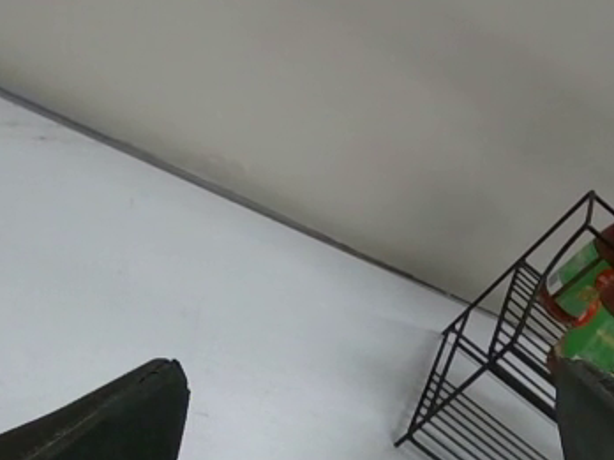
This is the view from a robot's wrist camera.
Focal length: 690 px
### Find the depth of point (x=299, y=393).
621 mm

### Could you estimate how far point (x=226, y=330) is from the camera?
632 mm

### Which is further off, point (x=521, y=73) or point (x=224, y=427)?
point (x=521, y=73)

